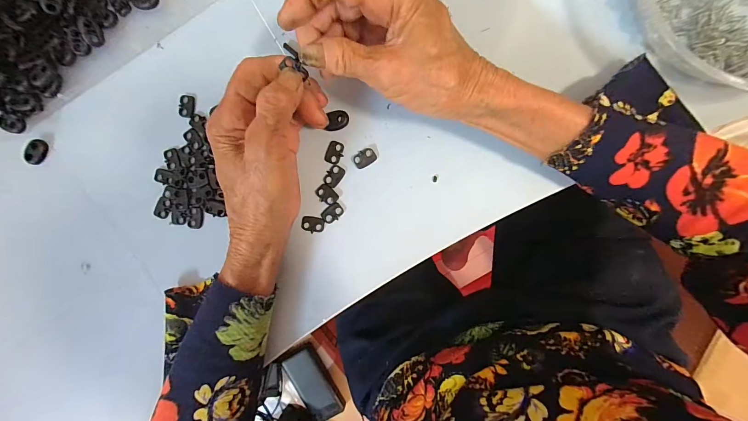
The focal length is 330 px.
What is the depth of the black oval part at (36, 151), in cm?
28.3
